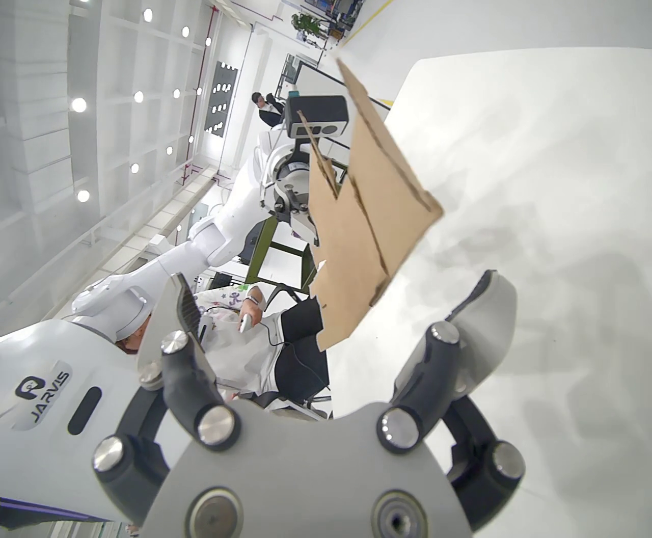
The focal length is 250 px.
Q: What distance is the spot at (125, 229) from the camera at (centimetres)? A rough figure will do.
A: The spot at (125, 229) sits 524cm from the camera.
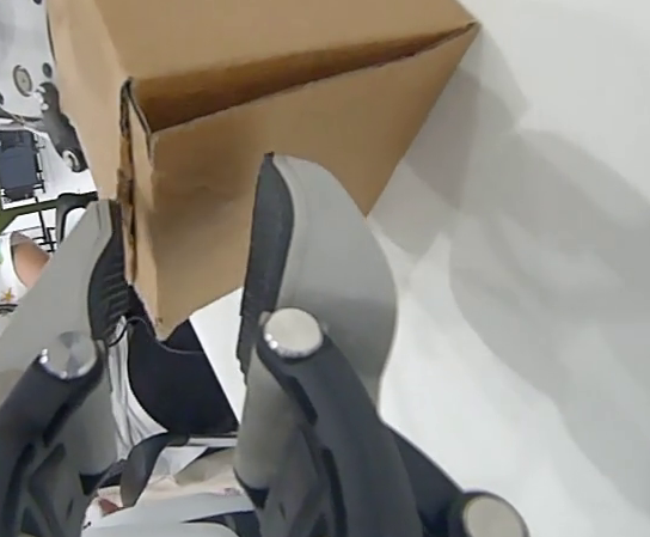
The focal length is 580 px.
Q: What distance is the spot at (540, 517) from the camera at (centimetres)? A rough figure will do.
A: The spot at (540, 517) sits 16cm from the camera.
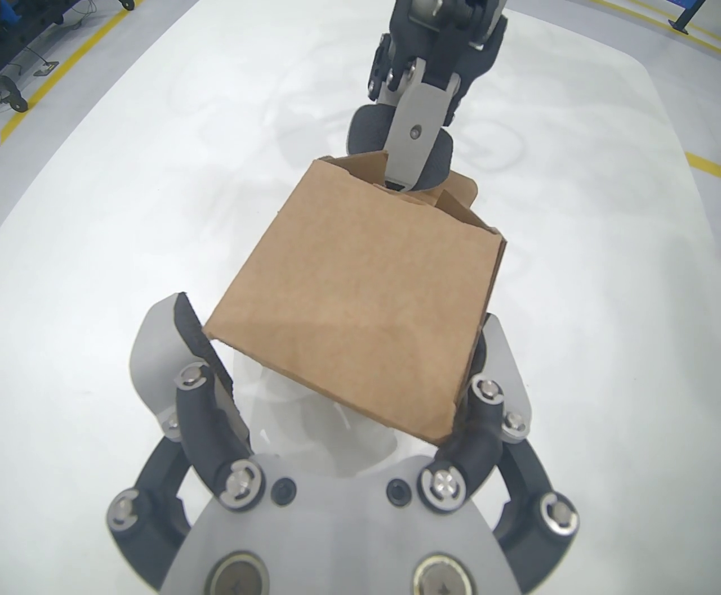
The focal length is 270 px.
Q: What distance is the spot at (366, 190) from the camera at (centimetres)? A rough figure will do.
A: The spot at (366, 190) sits 11cm from the camera.
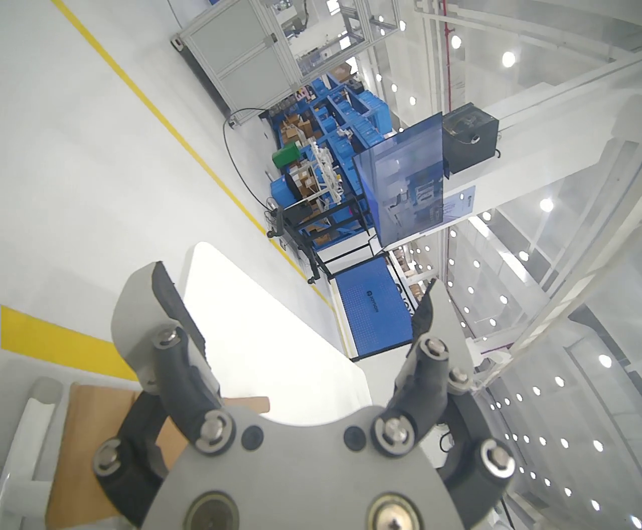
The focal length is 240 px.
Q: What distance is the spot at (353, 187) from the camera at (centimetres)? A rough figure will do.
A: The spot at (353, 187) sits 309cm from the camera.
